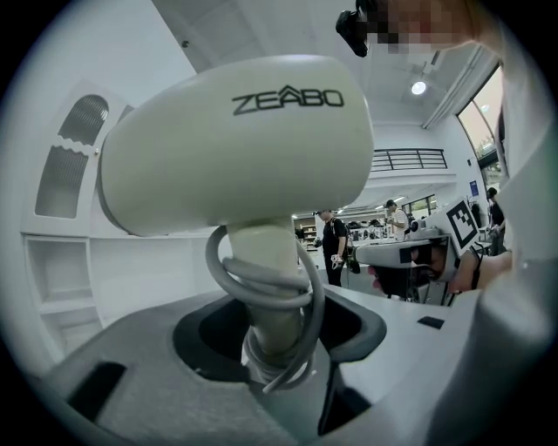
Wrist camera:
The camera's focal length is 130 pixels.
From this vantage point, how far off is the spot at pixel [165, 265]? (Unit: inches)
roughly 28.2 inches
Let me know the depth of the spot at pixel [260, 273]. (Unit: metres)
roughly 0.067 metres
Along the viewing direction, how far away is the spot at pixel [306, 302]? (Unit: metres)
roughly 0.074 metres
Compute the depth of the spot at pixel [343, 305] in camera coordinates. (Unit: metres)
roughly 0.065 metres
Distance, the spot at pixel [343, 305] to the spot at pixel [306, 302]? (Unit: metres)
roughly 0.022 metres
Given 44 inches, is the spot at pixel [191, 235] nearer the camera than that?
yes
